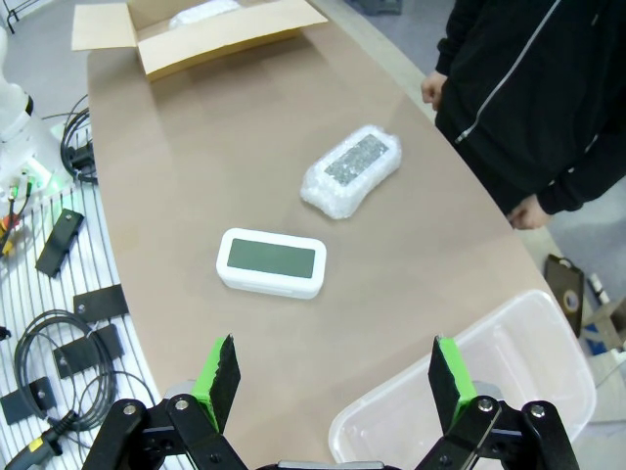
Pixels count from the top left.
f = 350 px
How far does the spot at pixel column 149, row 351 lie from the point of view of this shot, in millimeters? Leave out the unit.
427
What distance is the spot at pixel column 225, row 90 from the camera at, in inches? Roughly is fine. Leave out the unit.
25
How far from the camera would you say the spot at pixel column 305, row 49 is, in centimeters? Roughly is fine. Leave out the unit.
69
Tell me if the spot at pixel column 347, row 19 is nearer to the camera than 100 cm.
No
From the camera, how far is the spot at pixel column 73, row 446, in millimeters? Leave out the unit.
463
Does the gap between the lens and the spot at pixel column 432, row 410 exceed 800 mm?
No
